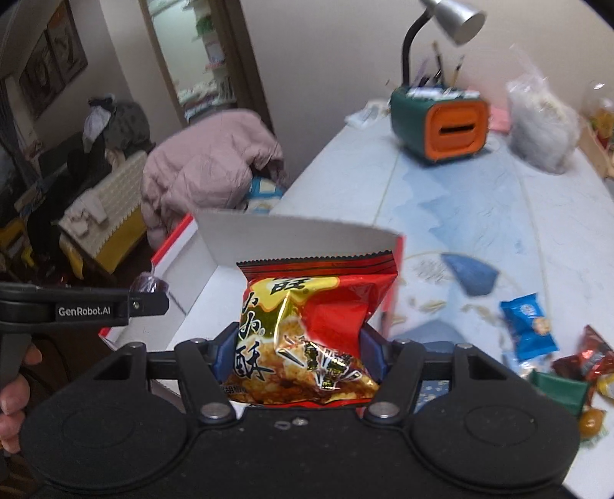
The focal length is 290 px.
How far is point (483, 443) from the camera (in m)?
0.039
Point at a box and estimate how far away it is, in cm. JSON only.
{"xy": [199, 257], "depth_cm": 39.6}
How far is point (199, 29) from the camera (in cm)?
205.8
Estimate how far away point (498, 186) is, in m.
0.455
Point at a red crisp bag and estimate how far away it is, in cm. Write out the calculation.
Position in the image: (306, 309)
Edge pixels: (310, 258), (311, 401)
Span in pixels = √((311 − 310)² + (401 − 258)²) = 143 px
Physical span ≈ 6.3 cm
Depth = focal length × physical span / span in pixels = 290 × 6.3 / 143 = 12.8 cm
